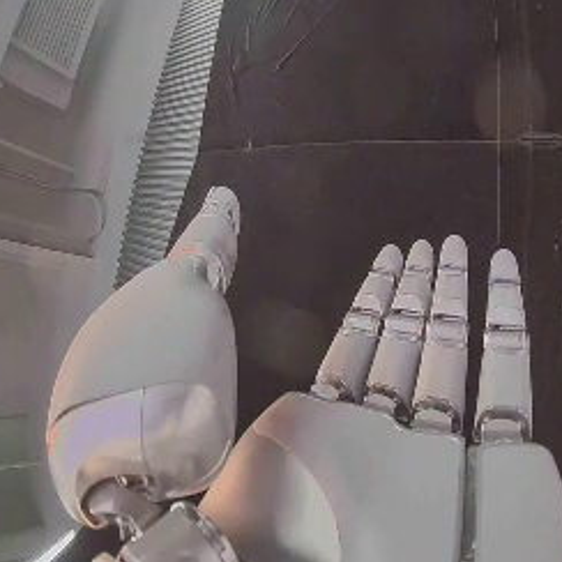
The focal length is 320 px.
Prompt: Answer this for the image: the surface at [335, 238] closer to the camera than the surface at [277, 40]?
Response: yes

Prompt: distance the surface at [335, 238] and the surface at [272, 183]
Measure in centimetres.
Response: 26.2

Prompt: Next, the distance between the surface at [411, 217] and the surface at [277, 40]. Measure in centimetres.
Response: 71.3

